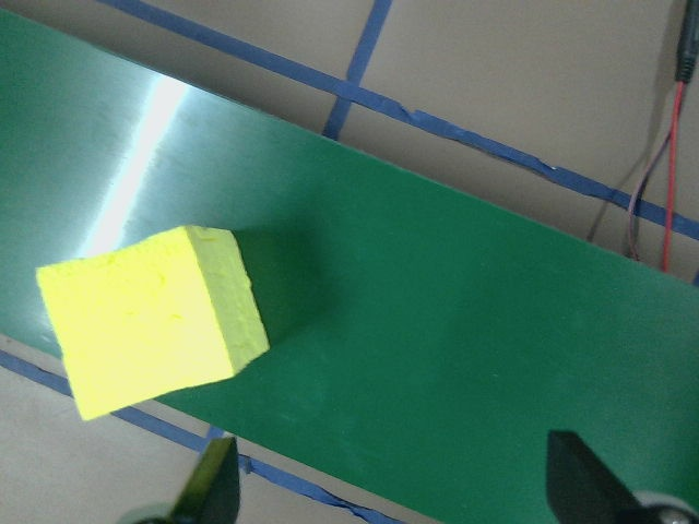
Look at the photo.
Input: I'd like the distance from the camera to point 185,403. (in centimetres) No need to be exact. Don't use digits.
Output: twenty-five centimetres
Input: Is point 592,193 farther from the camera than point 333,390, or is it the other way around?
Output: point 592,193
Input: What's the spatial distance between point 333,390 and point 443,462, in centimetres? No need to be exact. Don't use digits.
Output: six centimetres
